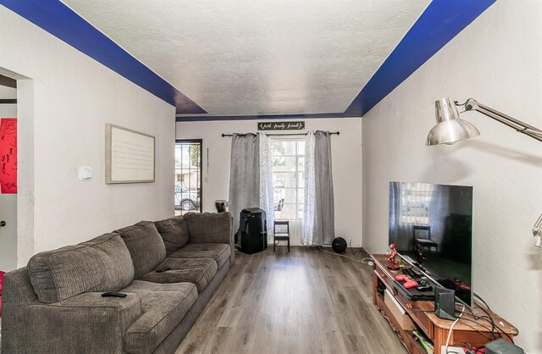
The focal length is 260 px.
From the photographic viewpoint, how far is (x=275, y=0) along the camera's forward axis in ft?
5.50

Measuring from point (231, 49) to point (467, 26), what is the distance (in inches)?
72.4

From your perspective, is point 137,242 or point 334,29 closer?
point 334,29

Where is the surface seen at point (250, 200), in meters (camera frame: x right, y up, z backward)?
(-0.41, -0.46, -5.16)

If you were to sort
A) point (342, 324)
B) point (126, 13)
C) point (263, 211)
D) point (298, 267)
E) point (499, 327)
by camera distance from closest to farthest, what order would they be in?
point (499, 327) < point (126, 13) < point (342, 324) < point (298, 267) < point (263, 211)

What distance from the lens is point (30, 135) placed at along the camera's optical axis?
6.44ft

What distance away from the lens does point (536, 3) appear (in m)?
1.40

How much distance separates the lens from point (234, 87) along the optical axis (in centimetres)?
337

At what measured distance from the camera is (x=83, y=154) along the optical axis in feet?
7.99

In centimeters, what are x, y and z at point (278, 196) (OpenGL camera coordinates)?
(15, -39, -535)

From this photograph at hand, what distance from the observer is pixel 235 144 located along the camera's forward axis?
520 centimetres

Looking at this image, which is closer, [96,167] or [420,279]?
[420,279]

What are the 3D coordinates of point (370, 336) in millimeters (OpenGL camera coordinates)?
(864, -1386, -2287)

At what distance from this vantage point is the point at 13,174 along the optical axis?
249 cm

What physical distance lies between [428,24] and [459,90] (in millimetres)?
561

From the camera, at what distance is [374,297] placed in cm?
283

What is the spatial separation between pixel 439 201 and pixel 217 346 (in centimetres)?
207

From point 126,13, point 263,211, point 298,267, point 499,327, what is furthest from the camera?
point 263,211

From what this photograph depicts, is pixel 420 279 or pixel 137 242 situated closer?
pixel 420 279

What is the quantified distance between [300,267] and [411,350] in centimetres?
216

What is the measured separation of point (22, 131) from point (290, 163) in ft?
13.3

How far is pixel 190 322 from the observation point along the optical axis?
2365mm

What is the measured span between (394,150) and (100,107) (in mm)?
3435
